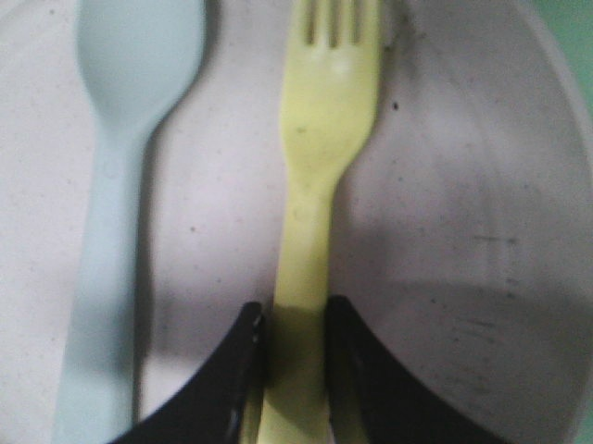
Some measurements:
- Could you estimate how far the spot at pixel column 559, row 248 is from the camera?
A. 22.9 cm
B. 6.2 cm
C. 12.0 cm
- C
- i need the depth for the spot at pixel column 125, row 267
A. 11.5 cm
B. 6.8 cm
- A
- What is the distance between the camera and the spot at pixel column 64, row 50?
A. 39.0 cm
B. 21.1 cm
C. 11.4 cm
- C
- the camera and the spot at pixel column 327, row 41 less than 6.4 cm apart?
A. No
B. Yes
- A
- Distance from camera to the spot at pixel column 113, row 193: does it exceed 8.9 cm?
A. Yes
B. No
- A
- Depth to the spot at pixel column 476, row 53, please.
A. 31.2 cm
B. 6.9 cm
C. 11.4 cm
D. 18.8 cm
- C
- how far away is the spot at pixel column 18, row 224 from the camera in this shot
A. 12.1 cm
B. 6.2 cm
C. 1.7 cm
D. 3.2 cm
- A
